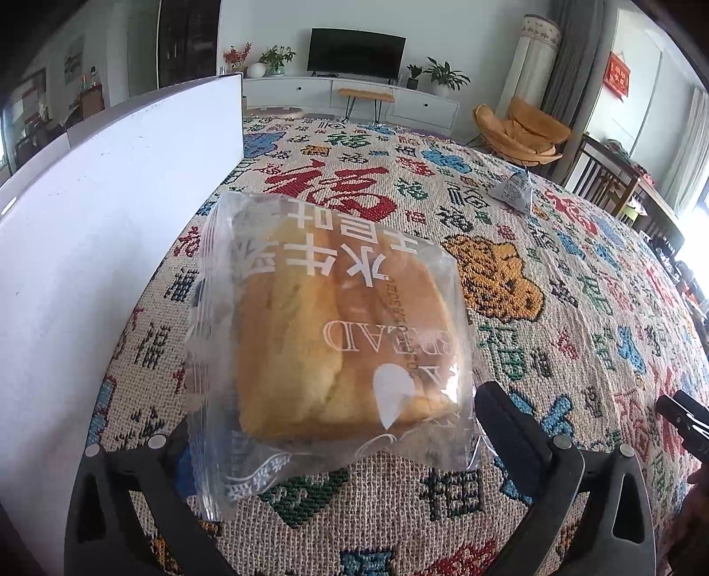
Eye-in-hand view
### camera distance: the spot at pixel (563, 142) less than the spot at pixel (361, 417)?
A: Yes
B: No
B

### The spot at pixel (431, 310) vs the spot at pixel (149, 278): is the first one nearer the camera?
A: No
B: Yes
B

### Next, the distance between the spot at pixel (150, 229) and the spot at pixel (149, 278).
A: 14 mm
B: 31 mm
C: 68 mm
B

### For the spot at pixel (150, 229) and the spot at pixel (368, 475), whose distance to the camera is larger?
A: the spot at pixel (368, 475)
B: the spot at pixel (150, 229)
B

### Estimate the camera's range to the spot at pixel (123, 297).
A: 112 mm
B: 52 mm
A

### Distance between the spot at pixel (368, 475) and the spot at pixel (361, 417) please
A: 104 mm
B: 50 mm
B

